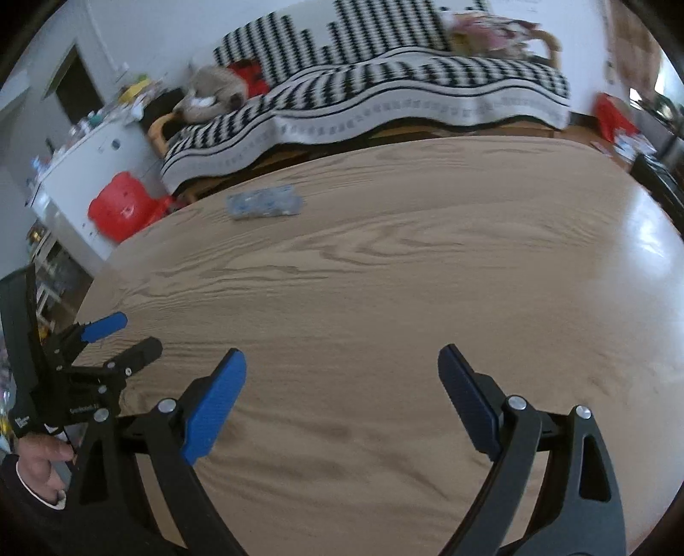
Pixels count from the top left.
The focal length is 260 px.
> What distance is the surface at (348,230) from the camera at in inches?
10.2 inches
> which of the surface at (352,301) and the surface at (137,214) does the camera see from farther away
the surface at (137,214)
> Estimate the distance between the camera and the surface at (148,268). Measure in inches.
13.9 inches
